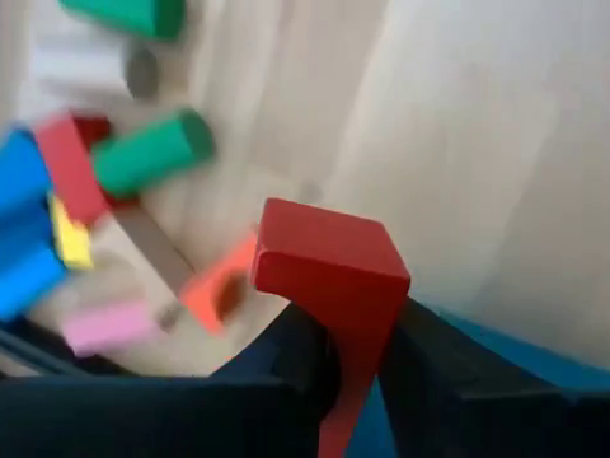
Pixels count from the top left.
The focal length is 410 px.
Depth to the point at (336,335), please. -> About 8.2 cm.
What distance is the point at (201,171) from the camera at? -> About 24.1 cm.
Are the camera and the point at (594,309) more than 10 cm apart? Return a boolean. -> True
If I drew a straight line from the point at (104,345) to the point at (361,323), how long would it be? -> About 23.5 cm.
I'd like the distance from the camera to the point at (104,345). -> About 26.1 cm.
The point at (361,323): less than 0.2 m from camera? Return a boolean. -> True
